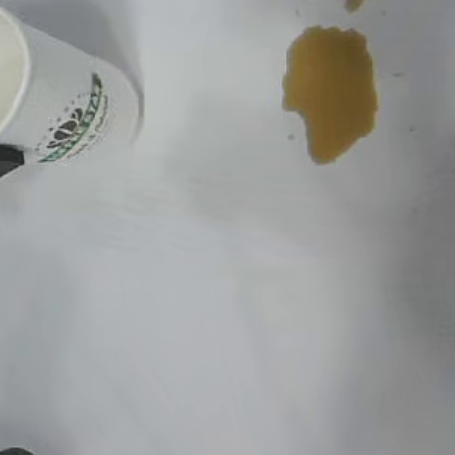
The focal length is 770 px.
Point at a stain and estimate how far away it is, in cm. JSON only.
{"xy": [329, 80], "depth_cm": 36.1}
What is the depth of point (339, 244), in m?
0.36
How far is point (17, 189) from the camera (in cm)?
51.2
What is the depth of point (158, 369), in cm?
43.3
